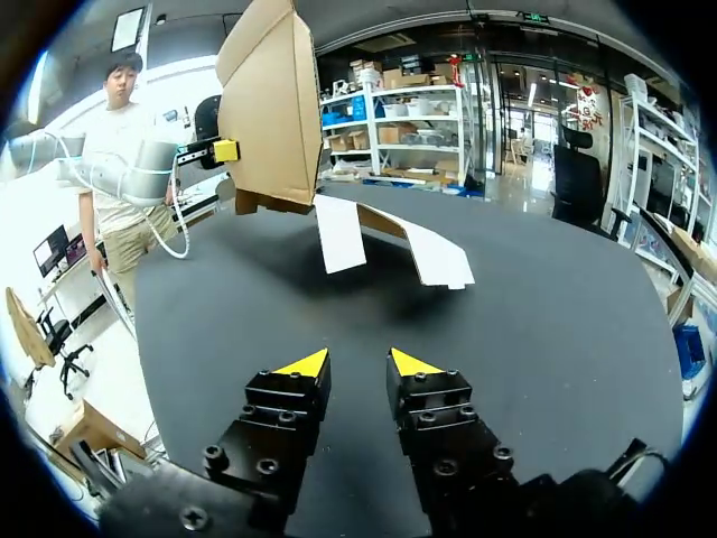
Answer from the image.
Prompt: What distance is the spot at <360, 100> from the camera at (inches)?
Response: 97.7

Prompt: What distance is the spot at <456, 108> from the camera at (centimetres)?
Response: 193.9

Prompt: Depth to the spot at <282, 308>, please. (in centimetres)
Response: 26.2

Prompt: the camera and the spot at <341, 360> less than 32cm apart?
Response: Yes.

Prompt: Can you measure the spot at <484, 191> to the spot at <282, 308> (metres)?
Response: 2.636

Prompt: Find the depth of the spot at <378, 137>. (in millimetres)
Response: 2674

